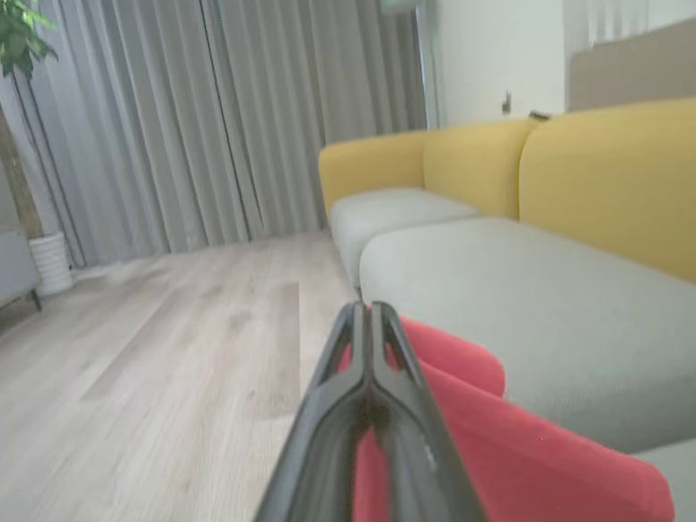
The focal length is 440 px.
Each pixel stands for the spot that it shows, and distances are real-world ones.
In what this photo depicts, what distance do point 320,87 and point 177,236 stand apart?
1.59 metres

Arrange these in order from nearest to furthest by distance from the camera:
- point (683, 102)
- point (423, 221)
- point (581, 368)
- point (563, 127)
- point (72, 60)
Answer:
point (581, 368) → point (683, 102) → point (563, 127) → point (423, 221) → point (72, 60)

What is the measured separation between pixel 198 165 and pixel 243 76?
0.74 m

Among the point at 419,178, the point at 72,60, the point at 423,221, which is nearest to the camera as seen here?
the point at 423,221

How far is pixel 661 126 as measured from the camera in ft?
3.09

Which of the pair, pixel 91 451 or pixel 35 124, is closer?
pixel 91 451

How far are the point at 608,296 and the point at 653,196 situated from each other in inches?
14.06

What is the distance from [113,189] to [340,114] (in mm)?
1802

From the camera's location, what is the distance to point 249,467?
39.64 inches

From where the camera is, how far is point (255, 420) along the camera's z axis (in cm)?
117.9

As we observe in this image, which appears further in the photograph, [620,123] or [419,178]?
[419,178]

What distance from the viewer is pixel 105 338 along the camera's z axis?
192.5cm

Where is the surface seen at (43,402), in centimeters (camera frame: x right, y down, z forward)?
(-100.9, 46.9, 145.0)

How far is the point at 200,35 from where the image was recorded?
10.539 feet

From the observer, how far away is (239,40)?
10.674ft

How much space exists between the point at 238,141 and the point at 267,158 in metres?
0.24

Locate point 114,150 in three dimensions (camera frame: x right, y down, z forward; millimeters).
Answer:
(-1709, -810, 3304)

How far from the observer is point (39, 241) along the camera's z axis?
263.7cm

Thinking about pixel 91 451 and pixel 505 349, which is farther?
pixel 91 451

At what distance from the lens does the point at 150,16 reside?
314.8cm

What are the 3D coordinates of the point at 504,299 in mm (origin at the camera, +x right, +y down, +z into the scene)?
(295, 73, 813)

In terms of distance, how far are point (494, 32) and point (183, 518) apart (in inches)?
93.82

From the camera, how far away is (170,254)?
135.32 inches
